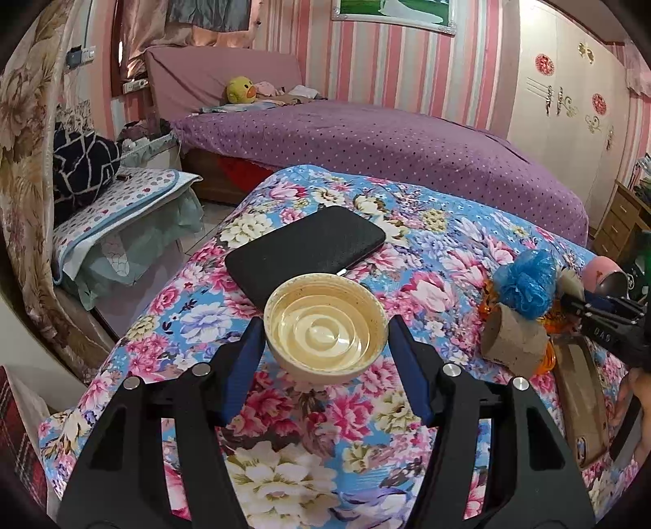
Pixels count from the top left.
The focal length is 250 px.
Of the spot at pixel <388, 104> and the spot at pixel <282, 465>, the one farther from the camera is the spot at pixel <388, 104>.
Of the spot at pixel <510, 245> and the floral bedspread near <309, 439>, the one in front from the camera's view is the floral bedspread near <309, 439>.
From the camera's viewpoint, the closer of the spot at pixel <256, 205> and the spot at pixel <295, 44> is the spot at pixel <256, 205>.
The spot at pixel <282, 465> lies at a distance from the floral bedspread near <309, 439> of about 0.023 meters.
